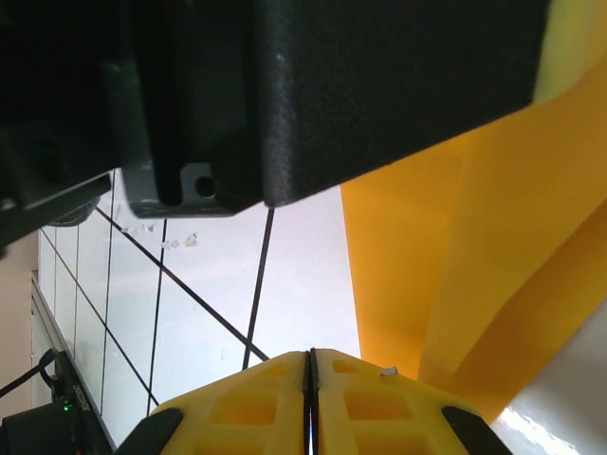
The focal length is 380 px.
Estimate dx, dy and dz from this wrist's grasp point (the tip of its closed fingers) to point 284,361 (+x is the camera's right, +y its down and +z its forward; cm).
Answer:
(-0.6, -0.6, -1.1)

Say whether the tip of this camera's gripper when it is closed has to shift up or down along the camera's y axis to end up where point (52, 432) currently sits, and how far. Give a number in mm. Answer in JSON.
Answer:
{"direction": "down", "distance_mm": 164}

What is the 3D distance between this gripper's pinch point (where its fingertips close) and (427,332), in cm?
4.0

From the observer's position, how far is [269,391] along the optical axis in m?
0.070

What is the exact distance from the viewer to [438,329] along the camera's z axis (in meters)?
0.109

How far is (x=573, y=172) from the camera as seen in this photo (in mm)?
83

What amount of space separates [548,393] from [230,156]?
0.094m

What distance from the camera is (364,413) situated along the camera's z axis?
7.2 centimetres

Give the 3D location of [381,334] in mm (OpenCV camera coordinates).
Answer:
(26, 34, 124)

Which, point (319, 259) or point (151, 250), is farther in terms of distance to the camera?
point (151, 250)

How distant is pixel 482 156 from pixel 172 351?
217 millimetres

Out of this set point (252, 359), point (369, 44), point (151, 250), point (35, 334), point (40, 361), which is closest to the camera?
point (369, 44)

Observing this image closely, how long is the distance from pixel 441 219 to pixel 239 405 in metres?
0.073

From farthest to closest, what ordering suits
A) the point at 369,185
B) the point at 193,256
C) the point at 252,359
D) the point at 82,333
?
the point at 82,333
the point at 193,256
the point at 252,359
the point at 369,185

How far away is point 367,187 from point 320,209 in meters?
0.023

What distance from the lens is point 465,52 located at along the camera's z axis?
0.042 m

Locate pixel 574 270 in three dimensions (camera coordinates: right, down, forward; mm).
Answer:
(62, 9, 84)

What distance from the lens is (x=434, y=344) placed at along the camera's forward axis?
0.110m

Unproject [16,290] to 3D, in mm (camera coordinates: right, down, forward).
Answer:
(-454, 94, 588)

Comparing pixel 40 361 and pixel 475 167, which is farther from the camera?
pixel 40 361

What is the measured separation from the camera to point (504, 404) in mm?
97

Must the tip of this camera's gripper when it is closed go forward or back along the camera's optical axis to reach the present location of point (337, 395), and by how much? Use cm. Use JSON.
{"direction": "back", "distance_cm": 2.5}

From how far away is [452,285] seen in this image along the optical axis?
10.5 cm

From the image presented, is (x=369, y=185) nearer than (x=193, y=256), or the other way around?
(x=369, y=185)

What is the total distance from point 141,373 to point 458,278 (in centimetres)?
25.9

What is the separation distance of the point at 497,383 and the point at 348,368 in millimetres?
46

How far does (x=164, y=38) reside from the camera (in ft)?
0.161
